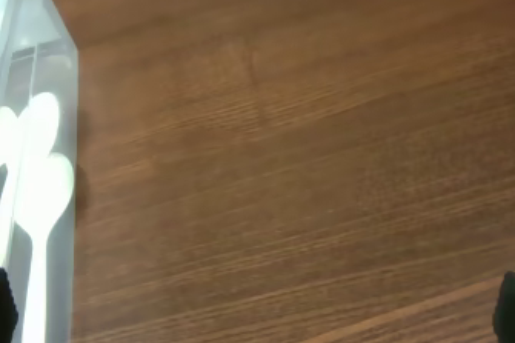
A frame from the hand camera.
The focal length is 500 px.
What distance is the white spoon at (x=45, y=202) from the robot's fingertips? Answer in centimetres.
22.5 cm
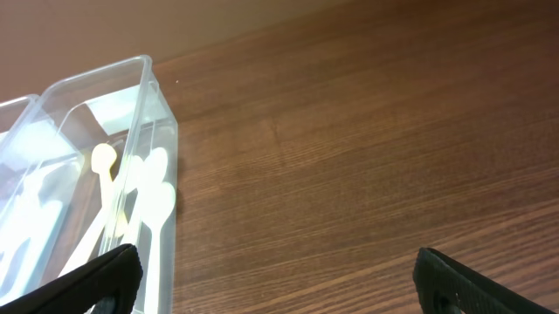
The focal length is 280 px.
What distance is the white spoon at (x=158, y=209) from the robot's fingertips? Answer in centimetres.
22.5 cm
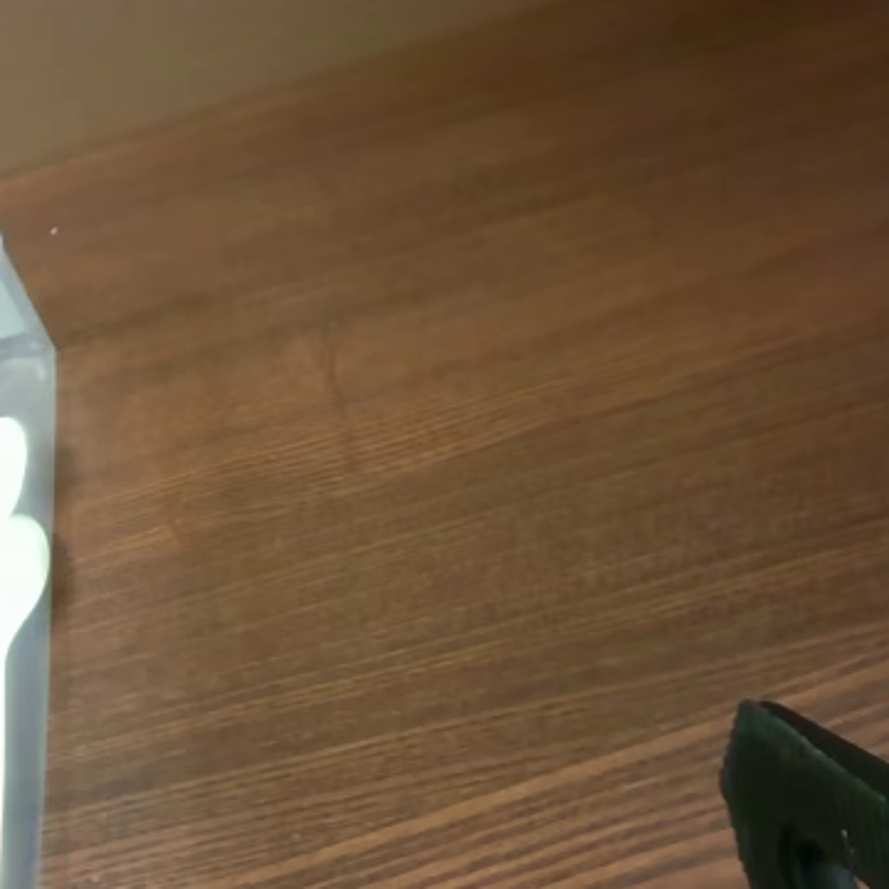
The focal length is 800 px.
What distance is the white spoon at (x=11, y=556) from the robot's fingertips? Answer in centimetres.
23.5 cm
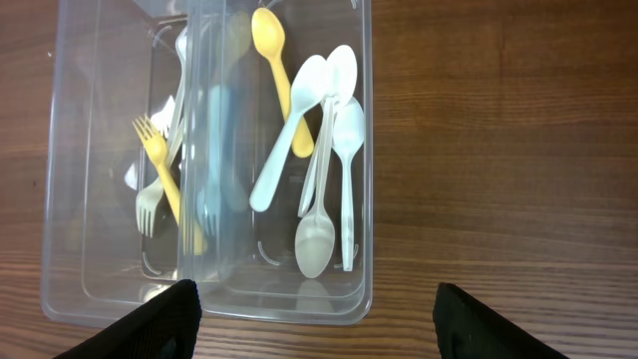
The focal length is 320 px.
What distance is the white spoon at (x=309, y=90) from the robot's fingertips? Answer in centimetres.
24.2 cm
